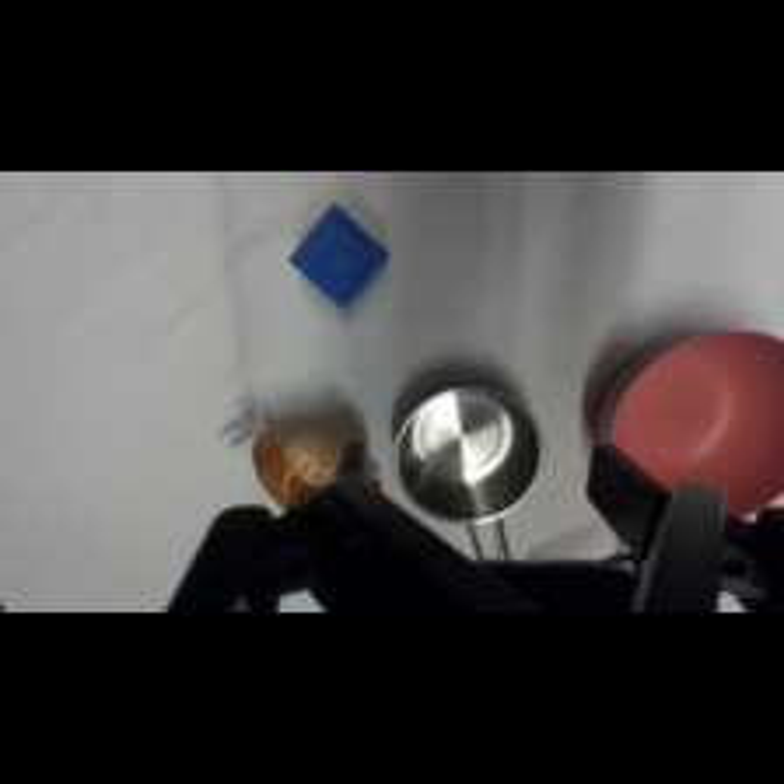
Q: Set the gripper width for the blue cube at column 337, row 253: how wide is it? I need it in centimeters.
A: 5.5 cm
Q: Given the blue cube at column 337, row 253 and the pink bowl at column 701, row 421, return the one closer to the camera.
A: the blue cube
